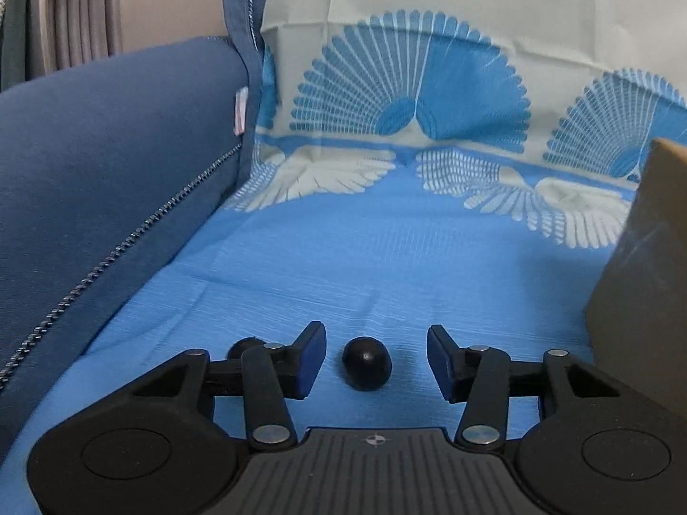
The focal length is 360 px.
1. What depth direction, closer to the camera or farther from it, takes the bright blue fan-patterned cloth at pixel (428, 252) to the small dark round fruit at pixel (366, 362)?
closer
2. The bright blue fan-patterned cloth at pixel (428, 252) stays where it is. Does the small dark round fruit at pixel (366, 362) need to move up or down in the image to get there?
up
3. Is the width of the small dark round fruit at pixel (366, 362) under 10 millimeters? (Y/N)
N
